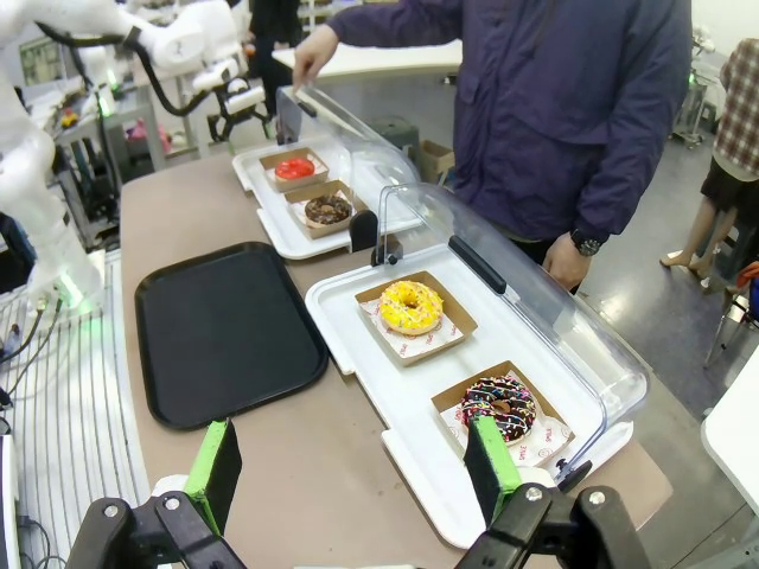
Prompt: If you're looking at the chocolate donut seen at column 325, row 210 in the image and want to look at the dark sprinkled donut seen at column 502, row 397 next, which way do you shift your gaze, left or right?
Response: Right

Prompt: If a horizontal line swept down the image from its top edge, which would it touch first, the dark sprinkled donut seen at column 502, row 397 or the yellow donut seen at column 409, row 305?
Response: The yellow donut

